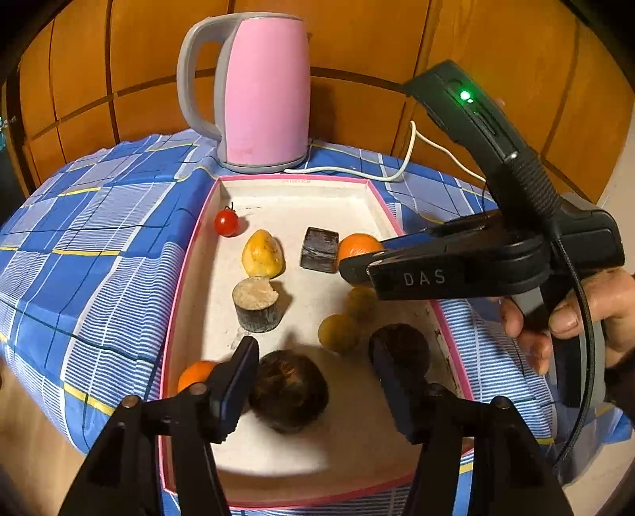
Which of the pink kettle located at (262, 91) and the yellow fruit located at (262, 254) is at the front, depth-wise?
the yellow fruit

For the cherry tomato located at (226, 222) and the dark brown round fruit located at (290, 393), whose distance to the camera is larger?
the cherry tomato

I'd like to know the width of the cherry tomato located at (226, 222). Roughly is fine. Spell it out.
twenty-four millimetres

